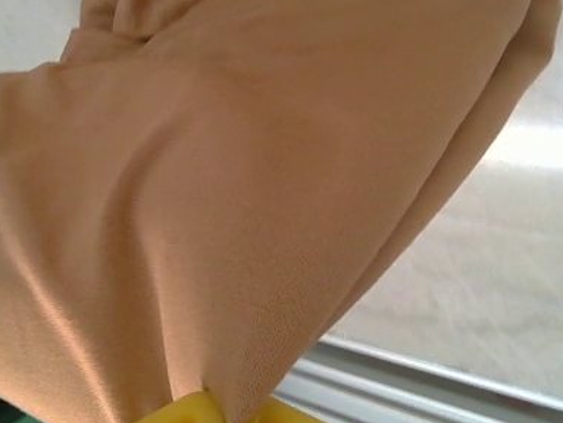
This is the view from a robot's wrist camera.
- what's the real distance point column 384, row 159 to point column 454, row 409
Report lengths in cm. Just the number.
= 23.1
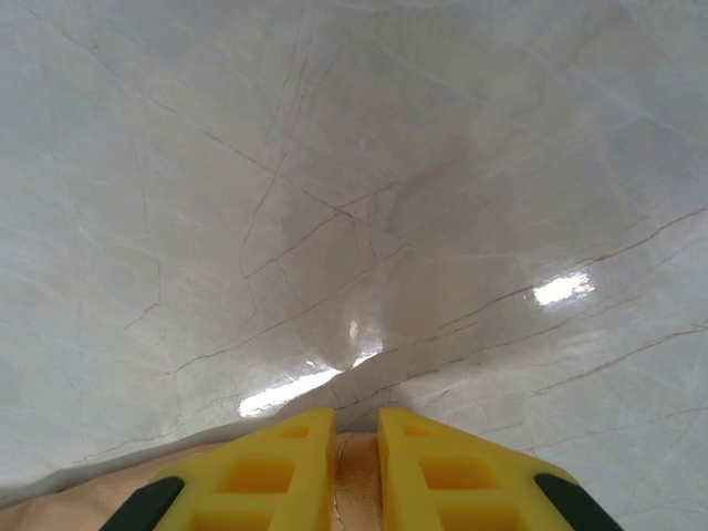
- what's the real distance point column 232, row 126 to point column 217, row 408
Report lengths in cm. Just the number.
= 7.1
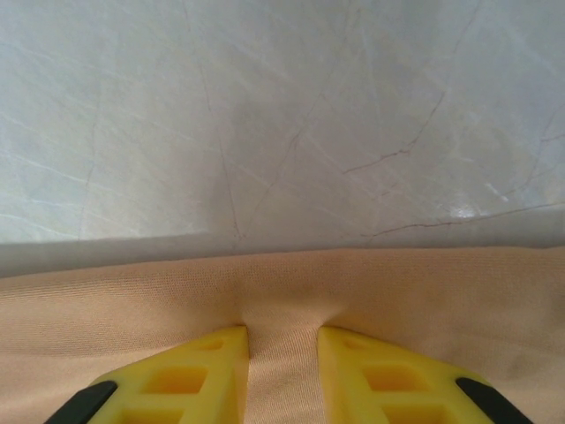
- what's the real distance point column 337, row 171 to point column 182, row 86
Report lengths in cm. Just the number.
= 3.4
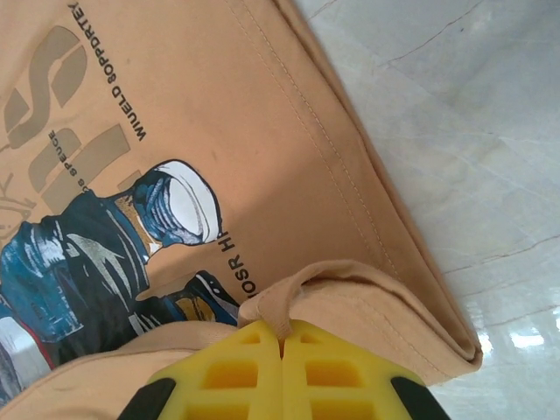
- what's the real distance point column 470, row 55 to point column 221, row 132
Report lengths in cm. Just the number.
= 10.8
